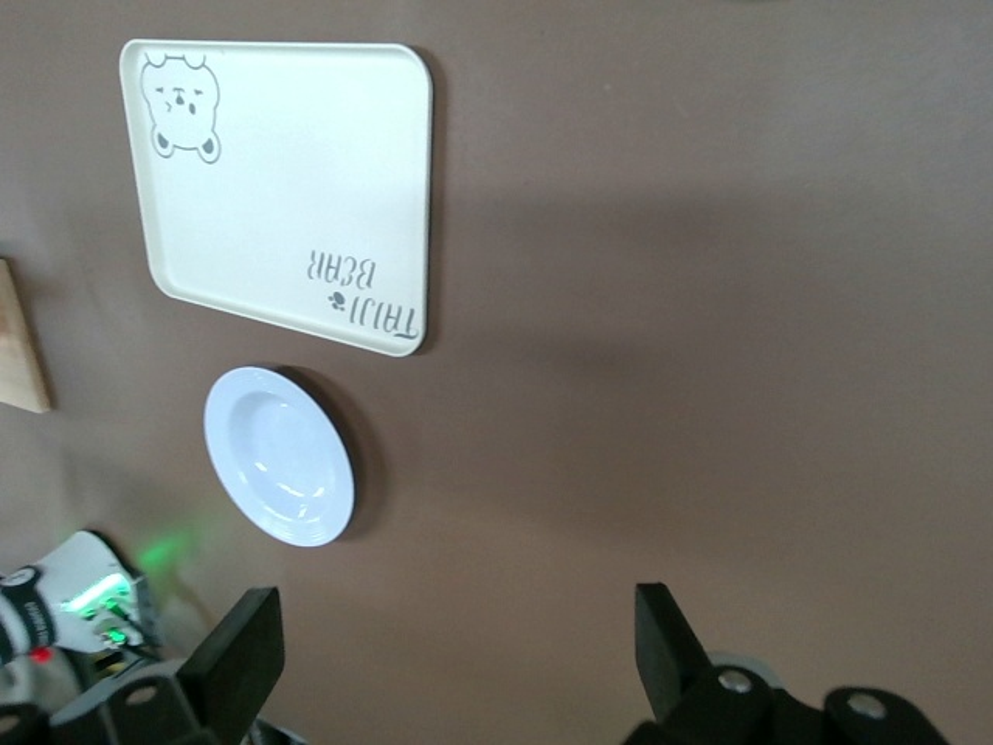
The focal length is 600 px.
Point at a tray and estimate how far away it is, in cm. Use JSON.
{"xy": [281, 154], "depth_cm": 56.9}
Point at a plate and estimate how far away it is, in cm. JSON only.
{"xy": [276, 450], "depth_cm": 70.0}
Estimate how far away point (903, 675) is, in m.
0.457
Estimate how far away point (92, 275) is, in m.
0.779
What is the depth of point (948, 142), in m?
0.348
